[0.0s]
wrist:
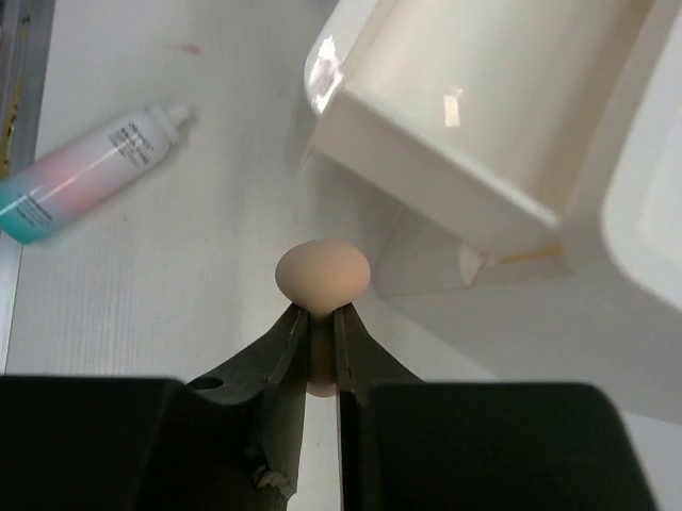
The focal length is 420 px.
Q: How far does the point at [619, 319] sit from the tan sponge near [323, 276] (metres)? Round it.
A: Approx. 0.14m
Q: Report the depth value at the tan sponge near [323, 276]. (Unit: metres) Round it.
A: Approx. 0.13m
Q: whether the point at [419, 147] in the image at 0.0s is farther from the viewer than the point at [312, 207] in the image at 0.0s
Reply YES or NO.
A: NO
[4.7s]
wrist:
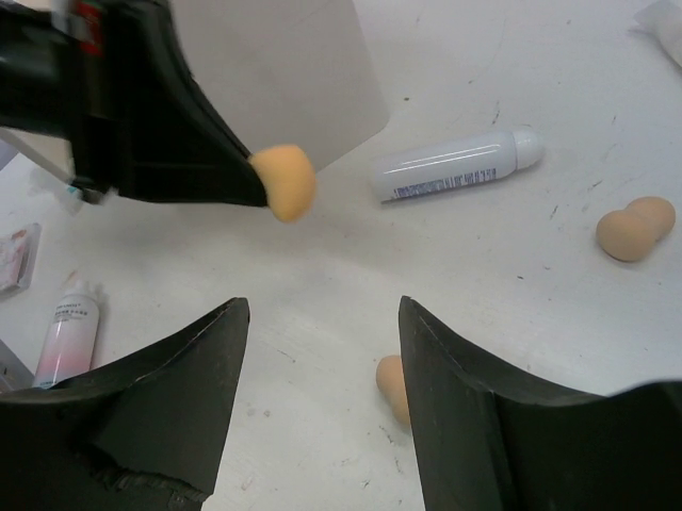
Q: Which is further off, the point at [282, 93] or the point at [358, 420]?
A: The point at [282, 93]
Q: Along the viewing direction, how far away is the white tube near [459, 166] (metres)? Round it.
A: Approx. 0.37m
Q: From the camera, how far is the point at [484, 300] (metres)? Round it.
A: Approx. 0.33m
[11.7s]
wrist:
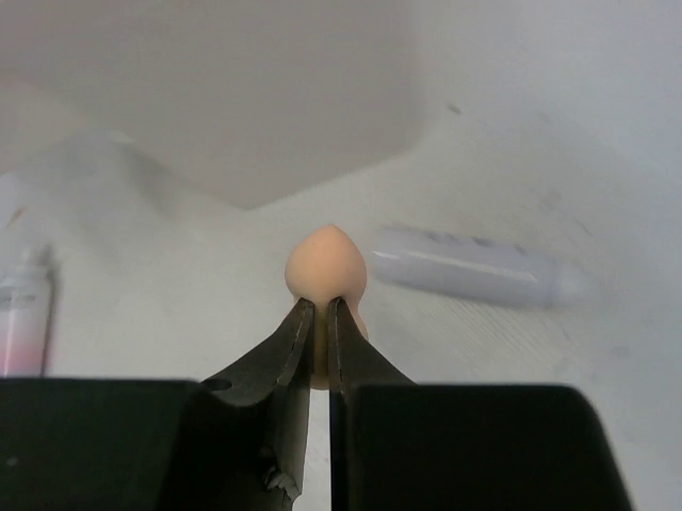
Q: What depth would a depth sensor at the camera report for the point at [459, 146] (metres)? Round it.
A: Approx. 0.38m
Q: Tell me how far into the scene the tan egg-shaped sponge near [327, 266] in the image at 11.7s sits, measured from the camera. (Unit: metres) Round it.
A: Approx. 0.14m
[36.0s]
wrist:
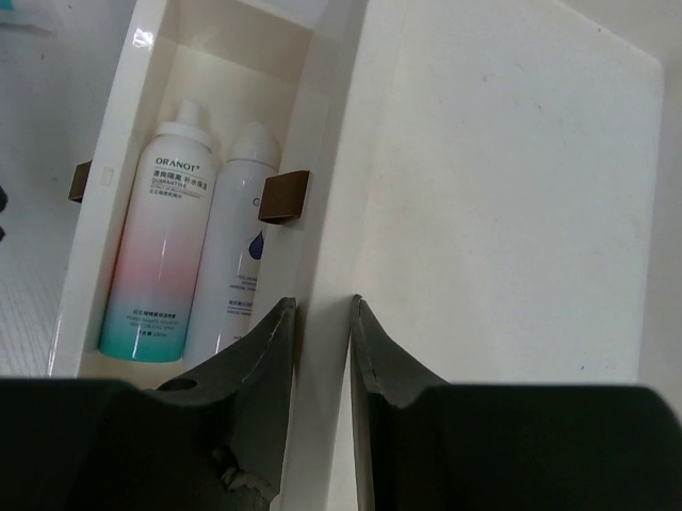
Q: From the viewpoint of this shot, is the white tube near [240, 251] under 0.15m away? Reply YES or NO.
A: NO
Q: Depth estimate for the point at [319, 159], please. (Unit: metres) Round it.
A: Approx. 0.15m
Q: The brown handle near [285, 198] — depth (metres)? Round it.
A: Approx. 0.18m
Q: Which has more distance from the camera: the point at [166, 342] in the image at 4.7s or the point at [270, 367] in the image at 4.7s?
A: The point at [270, 367] in the image at 4.7s
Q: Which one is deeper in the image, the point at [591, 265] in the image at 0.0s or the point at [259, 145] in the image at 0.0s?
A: The point at [259, 145] in the image at 0.0s
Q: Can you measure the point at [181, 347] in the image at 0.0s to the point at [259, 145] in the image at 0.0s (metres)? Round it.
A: Approx. 0.19m
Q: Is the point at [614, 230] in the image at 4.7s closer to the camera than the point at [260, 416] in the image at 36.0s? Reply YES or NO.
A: NO
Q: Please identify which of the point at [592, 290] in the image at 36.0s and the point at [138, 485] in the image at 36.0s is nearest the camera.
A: The point at [138, 485] in the image at 36.0s
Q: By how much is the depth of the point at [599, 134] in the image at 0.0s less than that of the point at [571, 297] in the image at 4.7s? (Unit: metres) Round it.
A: 0.13m
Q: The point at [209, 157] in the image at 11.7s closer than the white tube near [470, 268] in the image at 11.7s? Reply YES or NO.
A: NO
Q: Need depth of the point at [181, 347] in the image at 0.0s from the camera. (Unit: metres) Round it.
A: Approx. 0.34m
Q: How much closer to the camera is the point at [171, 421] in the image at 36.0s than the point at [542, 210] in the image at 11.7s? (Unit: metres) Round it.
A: 0.31m
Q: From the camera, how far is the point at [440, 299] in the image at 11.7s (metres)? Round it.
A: Approx. 0.36m
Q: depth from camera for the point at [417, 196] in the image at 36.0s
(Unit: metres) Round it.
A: Approx. 0.16m
